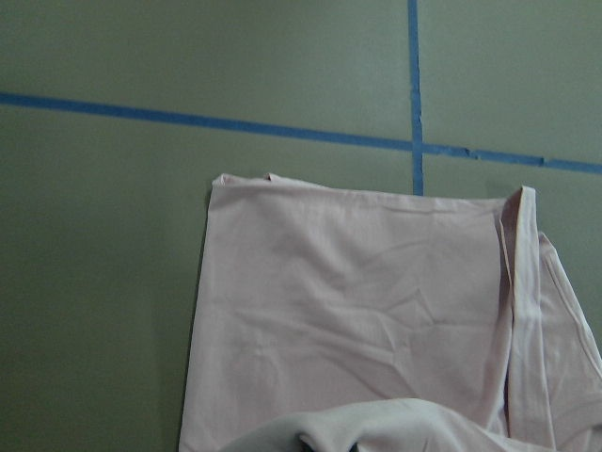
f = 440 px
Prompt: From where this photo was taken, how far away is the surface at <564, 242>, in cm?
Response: Approx. 40.2 cm

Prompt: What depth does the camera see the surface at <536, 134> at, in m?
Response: Approx. 0.426 m

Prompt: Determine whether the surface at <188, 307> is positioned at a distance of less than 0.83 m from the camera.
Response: Yes

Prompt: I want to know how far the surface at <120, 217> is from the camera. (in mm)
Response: Approx. 348 mm

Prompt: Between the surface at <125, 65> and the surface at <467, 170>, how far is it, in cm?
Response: Approx. 31.9 cm

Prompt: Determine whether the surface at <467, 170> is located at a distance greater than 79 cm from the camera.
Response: No

